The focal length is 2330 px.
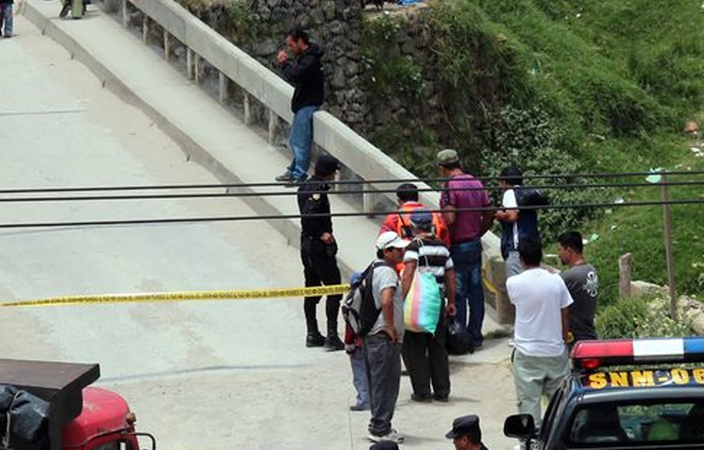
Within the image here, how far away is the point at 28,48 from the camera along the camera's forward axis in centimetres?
2915

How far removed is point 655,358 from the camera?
1489 centimetres

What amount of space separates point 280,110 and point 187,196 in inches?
106

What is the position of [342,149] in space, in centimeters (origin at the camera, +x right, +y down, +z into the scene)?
(-10, -79, 2425)

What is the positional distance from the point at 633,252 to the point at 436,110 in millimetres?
6330

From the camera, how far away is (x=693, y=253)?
27.3m

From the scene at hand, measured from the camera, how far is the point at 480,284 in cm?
2115

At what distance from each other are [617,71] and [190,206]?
11977 millimetres

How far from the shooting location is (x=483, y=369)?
2076cm

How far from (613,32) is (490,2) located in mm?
2186

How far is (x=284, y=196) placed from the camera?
23710 millimetres

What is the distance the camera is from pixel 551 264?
25.9 meters

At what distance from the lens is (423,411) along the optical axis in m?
19.6

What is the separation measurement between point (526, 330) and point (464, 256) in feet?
10.4

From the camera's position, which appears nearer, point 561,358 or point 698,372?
point 698,372

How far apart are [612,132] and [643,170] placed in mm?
1808

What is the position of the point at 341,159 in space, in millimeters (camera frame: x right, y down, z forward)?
(-115, -682, 24358)

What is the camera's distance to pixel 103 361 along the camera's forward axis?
20.5 metres

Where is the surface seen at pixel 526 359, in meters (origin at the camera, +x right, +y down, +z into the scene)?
(1.34, 1.04, 17.97)
